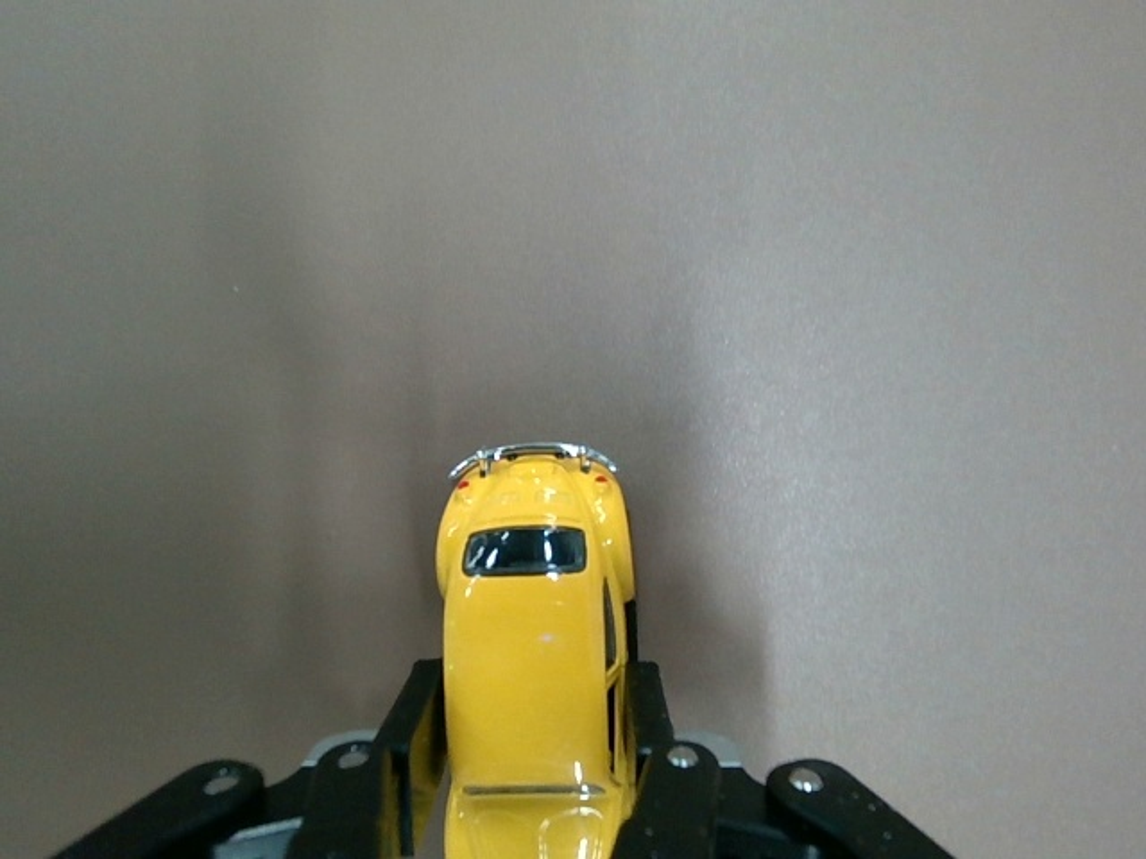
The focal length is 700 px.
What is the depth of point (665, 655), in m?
0.17
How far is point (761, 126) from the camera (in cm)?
17.5
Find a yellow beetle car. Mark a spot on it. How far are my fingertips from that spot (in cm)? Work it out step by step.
Where the fingertips would meet: pixel (534, 699), depth ≈ 16.4 cm
Yellow beetle car: pixel (534, 555), depth ≈ 14.4 cm
Ahead = object depth - fingertip depth = 14.4 - 16.4 = -2.0 cm
Right of the fingertips ≈ 0.1 cm
Down from the fingertips ≈ -3.8 cm
Straight-line distance = sqrt(ahead^2 + right^2 + down^2) = sqrt((-2.0)^2 + 0.1^2 + (-3.8)^2) = 4.3 cm
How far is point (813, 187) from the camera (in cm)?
17.4
